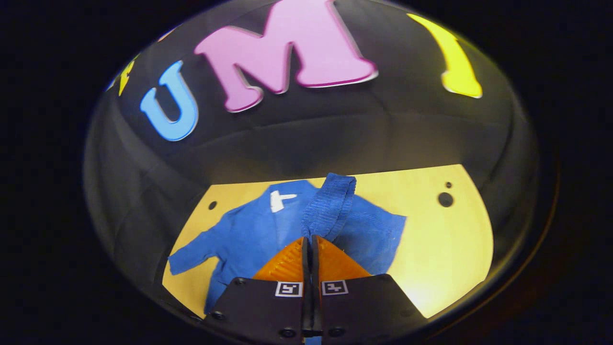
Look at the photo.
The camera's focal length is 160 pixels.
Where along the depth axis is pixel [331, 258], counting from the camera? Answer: 94 millimeters
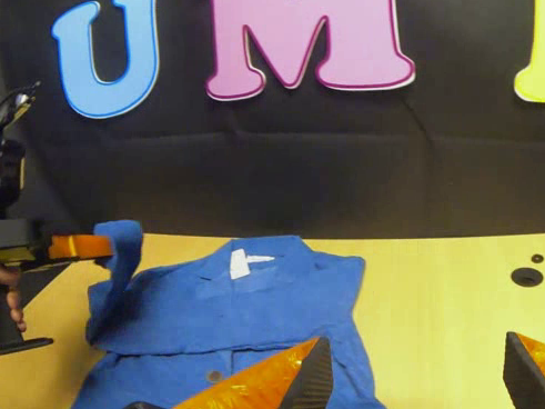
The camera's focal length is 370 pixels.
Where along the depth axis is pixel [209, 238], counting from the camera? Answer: 801 millimeters
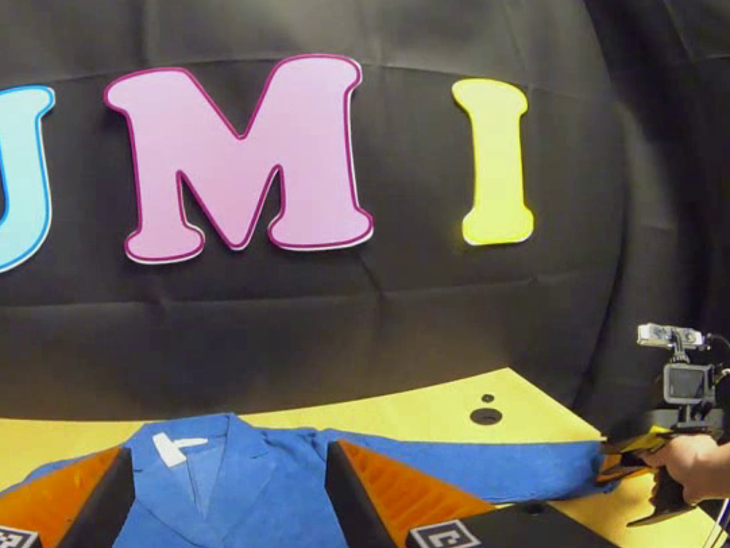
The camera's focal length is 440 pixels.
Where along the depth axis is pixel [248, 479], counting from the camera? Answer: 490 millimeters
